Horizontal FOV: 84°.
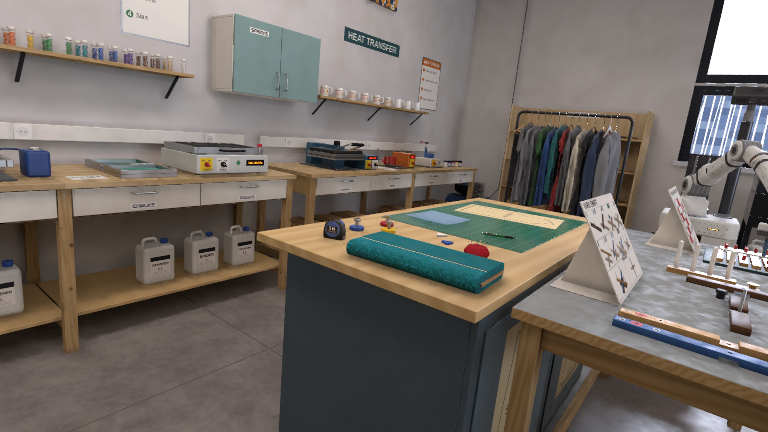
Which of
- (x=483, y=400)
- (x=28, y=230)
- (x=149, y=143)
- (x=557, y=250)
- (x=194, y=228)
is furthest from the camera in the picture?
(x=194, y=228)

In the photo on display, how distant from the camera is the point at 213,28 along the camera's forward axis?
3.088 meters

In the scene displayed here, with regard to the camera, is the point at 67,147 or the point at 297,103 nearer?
the point at 67,147

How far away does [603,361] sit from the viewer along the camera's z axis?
1007 millimetres

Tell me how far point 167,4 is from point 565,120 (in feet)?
14.664

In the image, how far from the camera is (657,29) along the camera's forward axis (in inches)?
184.56

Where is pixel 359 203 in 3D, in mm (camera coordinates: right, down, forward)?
(-275, -140, 4810)

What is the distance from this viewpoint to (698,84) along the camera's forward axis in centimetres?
455.0

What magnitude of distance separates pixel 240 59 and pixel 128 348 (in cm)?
197.8

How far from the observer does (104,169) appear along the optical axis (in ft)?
7.848

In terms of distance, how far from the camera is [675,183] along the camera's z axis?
4.730 meters

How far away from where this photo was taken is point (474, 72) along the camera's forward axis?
6043mm

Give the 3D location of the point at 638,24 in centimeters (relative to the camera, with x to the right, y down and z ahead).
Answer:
(284.5, -214.0, 479.0)

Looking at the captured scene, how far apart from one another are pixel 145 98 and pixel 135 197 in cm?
93.2

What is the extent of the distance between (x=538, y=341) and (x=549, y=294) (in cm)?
17.6

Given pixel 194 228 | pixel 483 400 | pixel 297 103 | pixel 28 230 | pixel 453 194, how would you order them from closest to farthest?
1. pixel 483 400
2. pixel 28 230
3. pixel 194 228
4. pixel 297 103
5. pixel 453 194

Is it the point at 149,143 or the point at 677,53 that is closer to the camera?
the point at 149,143

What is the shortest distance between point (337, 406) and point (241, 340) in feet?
4.174

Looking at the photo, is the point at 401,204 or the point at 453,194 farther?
the point at 453,194

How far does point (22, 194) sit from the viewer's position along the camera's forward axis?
1.906 meters

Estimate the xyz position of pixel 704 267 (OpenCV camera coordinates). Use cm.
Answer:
(125.5, 20.2, 167.8)

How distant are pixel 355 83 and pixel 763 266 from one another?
141.32 inches

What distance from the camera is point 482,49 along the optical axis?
5.937 meters
